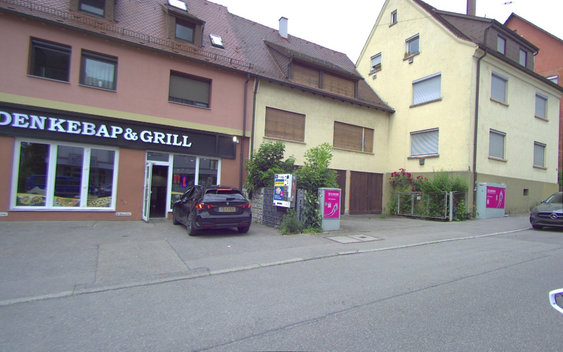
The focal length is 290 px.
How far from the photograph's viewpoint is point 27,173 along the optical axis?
12.9 meters

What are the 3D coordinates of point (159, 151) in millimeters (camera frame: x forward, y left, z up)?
(11718, 5056, 1047)

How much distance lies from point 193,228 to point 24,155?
1054 cm

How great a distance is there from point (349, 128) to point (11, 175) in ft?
49.1

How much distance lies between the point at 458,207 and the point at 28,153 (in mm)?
19723

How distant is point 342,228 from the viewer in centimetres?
972

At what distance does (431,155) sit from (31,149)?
762 inches

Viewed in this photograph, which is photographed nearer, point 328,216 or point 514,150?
point 328,216

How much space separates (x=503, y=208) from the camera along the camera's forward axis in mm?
15766

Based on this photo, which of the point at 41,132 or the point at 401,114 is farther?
the point at 401,114

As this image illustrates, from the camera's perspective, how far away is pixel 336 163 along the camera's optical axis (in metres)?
16.3

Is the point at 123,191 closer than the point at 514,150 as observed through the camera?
Yes

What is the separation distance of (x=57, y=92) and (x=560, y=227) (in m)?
18.9

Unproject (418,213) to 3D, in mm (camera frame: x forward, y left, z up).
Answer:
(14900, -6941, -1758)

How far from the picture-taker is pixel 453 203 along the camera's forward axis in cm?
1374

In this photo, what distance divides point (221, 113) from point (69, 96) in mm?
5432

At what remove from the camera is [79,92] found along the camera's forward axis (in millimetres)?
10224

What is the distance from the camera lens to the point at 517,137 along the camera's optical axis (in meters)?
16.6

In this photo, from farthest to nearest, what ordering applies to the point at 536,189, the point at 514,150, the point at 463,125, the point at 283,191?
the point at 536,189
the point at 514,150
the point at 463,125
the point at 283,191

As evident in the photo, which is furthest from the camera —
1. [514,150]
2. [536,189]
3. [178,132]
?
[536,189]

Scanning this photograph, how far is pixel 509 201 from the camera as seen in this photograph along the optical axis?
1606cm

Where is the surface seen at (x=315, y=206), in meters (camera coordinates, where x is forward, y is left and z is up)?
(9.50, -1.05, -0.90)

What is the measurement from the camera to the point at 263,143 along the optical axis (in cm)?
1236
